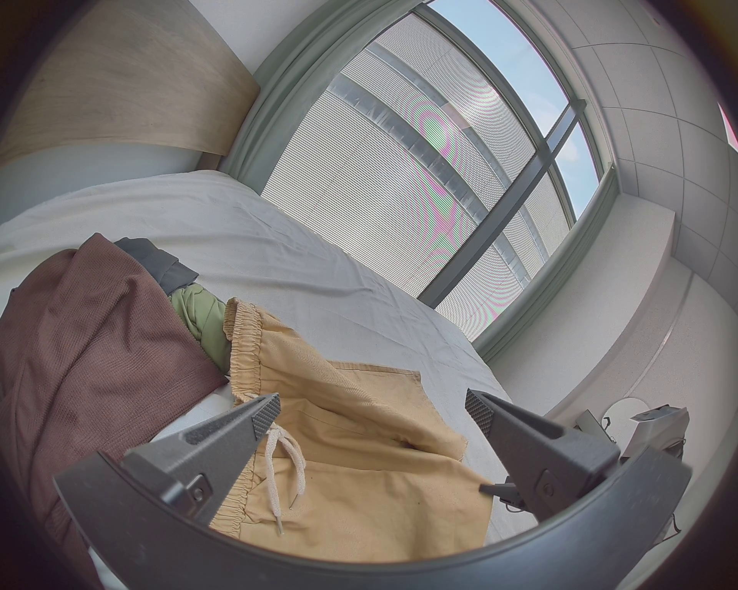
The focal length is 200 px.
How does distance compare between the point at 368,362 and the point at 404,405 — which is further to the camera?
the point at 368,362

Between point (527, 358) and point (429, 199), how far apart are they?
172.6cm

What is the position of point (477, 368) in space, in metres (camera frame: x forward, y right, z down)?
(0.971, 0.590, 0.402)

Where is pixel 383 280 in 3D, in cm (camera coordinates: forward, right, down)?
(113.0, 8.1, -8.0)

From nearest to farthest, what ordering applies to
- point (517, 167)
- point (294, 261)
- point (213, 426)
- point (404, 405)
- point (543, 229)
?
point (213, 426) → point (404, 405) → point (294, 261) → point (517, 167) → point (543, 229)

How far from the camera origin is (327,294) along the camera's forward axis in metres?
0.56

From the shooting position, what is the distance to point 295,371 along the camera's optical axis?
0.605 ft

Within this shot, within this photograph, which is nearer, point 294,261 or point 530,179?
point 294,261

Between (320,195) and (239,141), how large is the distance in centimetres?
53.4

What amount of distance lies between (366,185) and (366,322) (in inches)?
35.11

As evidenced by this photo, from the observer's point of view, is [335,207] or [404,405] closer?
[404,405]

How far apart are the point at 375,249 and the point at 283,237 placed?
2.387 feet

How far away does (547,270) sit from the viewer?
141.5cm

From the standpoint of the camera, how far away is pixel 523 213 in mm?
1270

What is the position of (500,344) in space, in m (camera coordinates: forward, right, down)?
(1.704, 1.281, 0.487)

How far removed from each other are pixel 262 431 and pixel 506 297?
2.05 meters

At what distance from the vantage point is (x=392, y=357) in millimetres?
514

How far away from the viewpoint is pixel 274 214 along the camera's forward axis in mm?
819

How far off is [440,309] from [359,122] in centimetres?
140.8

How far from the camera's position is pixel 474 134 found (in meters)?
1.02

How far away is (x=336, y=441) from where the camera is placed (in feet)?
0.66

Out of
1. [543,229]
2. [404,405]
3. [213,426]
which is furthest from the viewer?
[543,229]

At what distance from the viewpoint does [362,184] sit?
108.4 cm
